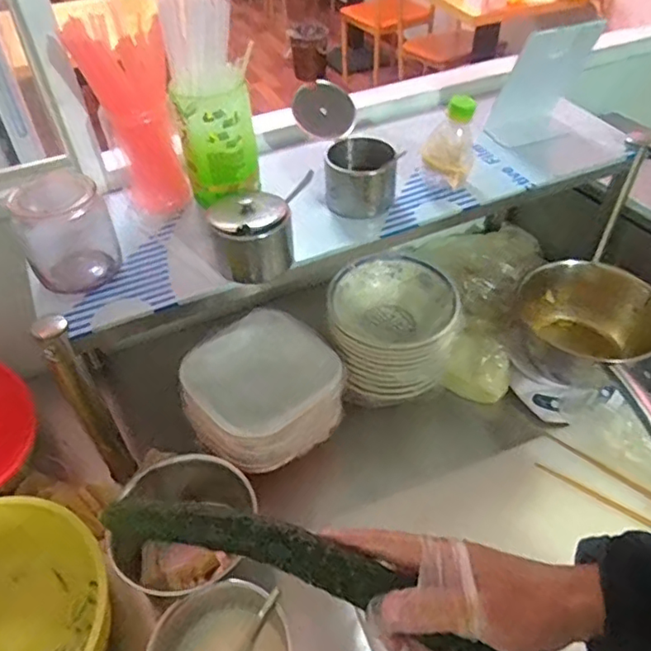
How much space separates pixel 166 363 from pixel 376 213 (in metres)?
0.577

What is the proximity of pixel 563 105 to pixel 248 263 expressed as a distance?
1.810 feet

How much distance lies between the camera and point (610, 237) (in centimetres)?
89.0

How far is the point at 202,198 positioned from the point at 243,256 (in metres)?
0.140

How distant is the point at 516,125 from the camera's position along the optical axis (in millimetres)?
827

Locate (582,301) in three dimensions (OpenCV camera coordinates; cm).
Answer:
(38.3, -3.5, 87.1)

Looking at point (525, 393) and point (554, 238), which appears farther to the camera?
point (554, 238)

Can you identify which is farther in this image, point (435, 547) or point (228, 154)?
point (228, 154)

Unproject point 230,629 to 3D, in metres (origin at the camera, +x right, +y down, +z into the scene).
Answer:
(-0.098, 0.312, 0.599)

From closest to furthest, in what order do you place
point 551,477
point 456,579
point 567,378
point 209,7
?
point 456,579 → point 209,7 → point 551,477 → point 567,378

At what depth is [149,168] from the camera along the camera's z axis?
2.188ft

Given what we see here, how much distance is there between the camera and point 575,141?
0.823 metres

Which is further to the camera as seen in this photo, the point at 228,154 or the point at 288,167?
the point at 288,167

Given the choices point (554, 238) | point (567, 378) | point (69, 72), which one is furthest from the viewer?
point (554, 238)

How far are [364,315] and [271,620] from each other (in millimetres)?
394

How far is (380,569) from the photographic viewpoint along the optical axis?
1.212 feet

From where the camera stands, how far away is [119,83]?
582 millimetres

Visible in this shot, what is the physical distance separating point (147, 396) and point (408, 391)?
0.558 meters

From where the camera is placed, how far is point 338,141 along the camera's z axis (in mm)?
687

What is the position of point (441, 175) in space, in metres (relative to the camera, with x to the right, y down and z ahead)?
(0.142, -0.184, 0.714)

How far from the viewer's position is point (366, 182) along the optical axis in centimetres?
65.9

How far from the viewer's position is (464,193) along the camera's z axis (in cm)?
71.7

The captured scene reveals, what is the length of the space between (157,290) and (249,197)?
0.451ft
